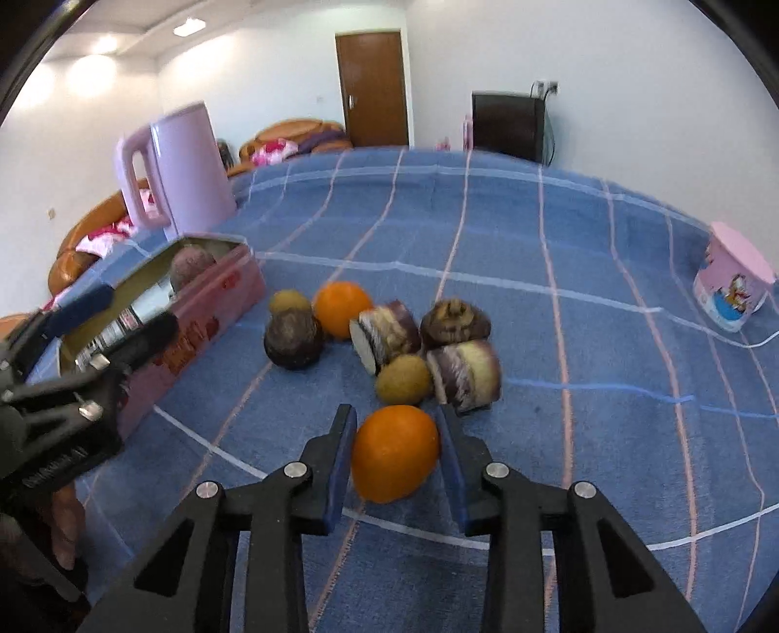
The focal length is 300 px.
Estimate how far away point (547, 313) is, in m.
0.191
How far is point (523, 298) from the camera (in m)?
0.205
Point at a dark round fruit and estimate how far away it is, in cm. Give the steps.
Position in the image: (292, 336)
Edges: (294, 308), (294, 369)
Size in pixels = 369 − 308 = 61 px
Real size ≈ 3.7 cm
Distance from the camera = focal length × real size ÷ size in pixels = 300 × 3.7 ÷ 61 = 18.2 cm
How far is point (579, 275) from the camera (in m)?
0.223
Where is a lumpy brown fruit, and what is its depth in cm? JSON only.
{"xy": [455, 317], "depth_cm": 16.6}
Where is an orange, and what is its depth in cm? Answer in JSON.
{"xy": [395, 453], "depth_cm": 9.7}
